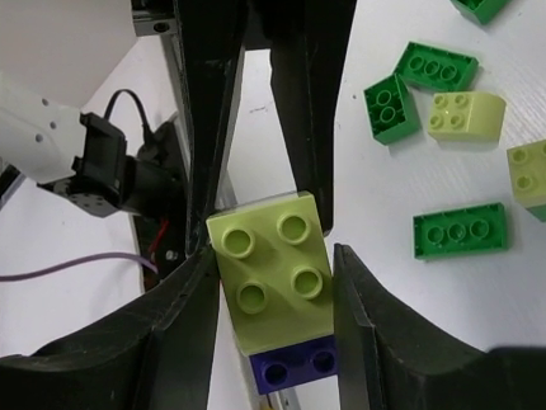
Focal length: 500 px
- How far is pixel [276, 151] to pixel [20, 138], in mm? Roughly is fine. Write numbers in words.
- two hundred twenty-nine millimetres
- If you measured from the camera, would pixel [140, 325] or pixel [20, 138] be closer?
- pixel [140, 325]
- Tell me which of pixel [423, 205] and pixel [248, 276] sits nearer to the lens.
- pixel [248, 276]
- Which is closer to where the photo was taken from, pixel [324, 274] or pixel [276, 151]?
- pixel [324, 274]
